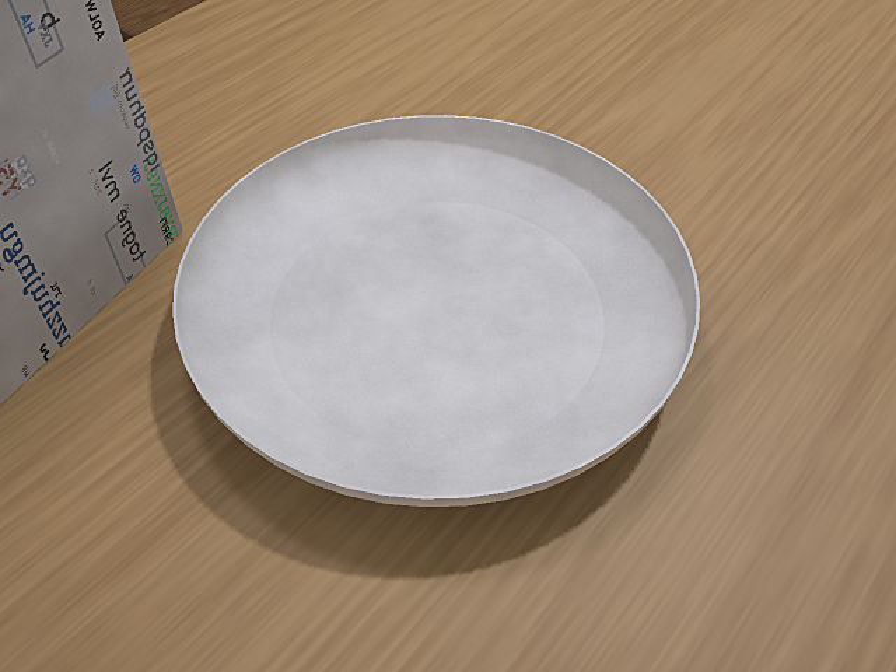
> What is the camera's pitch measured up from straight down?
40 degrees
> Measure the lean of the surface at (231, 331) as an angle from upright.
66 degrees
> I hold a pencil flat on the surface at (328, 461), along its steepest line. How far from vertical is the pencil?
65 degrees
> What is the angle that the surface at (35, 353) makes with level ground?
90 degrees
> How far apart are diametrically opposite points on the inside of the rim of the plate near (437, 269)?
253 millimetres
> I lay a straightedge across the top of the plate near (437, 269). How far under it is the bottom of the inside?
31 millimetres
